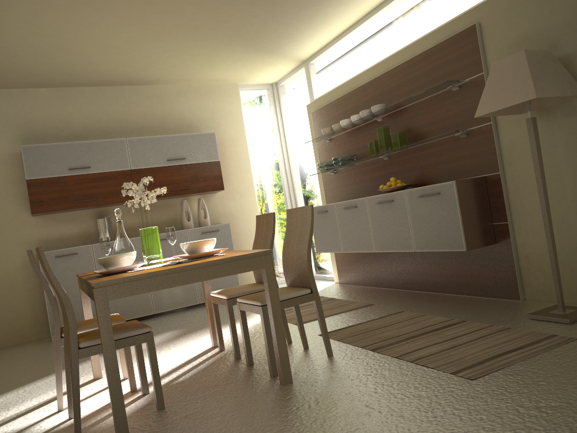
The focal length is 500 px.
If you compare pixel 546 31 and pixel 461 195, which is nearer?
pixel 546 31

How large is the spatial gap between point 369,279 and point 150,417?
3.58 metres

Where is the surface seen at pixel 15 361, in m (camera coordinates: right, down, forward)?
(-2.65, 1.41, 4.85)

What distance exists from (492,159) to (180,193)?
385 cm

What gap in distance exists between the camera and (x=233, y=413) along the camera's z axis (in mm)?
2591

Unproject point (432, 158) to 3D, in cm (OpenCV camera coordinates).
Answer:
(134, -54, 465)

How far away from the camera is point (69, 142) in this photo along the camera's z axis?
5.87 metres

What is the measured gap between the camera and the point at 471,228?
4.03 metres

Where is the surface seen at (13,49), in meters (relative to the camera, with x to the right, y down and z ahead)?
(-2.68, -1.62, 4.87)

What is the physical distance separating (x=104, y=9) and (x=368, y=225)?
3.16 m

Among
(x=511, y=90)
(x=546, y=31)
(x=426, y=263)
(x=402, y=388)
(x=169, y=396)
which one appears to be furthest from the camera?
(x=426, y=263)

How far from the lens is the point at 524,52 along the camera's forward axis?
321cm

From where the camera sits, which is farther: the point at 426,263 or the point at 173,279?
the point at 426,263

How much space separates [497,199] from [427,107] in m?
1.11

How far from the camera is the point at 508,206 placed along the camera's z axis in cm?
401

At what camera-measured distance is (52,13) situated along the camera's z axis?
4268mm

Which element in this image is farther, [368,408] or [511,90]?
[511,90]

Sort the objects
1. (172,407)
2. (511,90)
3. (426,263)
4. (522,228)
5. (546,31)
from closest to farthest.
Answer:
(172,407) < (511,90) < (546,31) < (522,228) < (426,263)

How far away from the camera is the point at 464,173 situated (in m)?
4.33

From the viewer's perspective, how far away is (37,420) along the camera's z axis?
2.98m

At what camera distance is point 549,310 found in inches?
136

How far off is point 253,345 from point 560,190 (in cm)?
257

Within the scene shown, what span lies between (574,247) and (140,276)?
2981 millimetres
